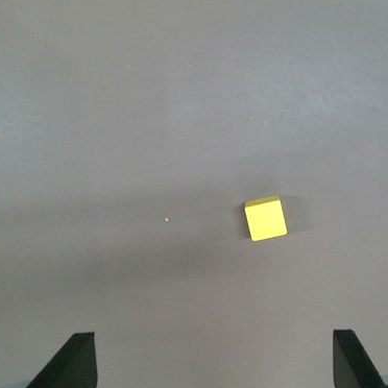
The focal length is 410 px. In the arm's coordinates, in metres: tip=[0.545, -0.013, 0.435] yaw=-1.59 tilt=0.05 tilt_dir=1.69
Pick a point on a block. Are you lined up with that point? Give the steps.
Block: pixel (266, 220)
Spot straight below the gripper: (247, 195)
Offset right in the picture ≈ 0.027 m
Offset up in the picture ≈ -0.028 m
Picture right, in the arm's axes = (cos(yaw), sin(yaw)) = (cos(-1.59), sin(-1.59)) = (-0.019, -1.000)
Picture up, in the arm's axes = (-sin(yaw), cos(yaw)) = (1.000, -0.019)
Move = offset right × picture right + offset up × picture up = 0.027 × (-0.019, -1.000) + (-0.028) × (1.000, -0.019) = (-0.029, -0.026) m
Goal = tip + move = (0.545, -0.013) + (-0.029, -0.026) = (0.516, -0.039) m
Length of the move = √((-0.029)² + (-0.026)²) = 0.039 m
Lined up (within 0.02 m)? 0.039 ≥ 0.02, so no
